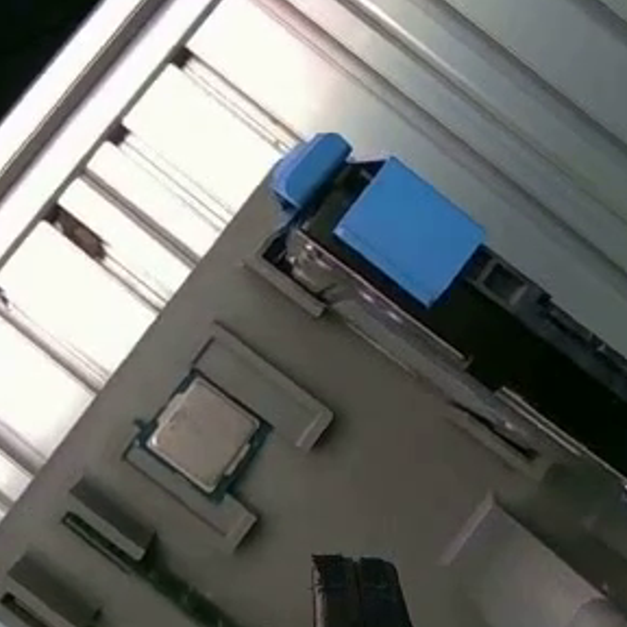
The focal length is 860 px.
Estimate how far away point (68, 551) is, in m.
0.325
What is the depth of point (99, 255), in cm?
34.0
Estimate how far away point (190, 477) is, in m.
0.315
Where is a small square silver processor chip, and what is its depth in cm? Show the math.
Location: (203, 429)
Opposite edges: (165, 406), (238, 461)
Size in pixels = √((238 − 165)² + (461 − 406)²) = 91 px
True size ≈ 3.4 cm
Distance = focal length × true size ÷ size in pixels = 860 × 3.4 ÷ 91 = 32.1 cm
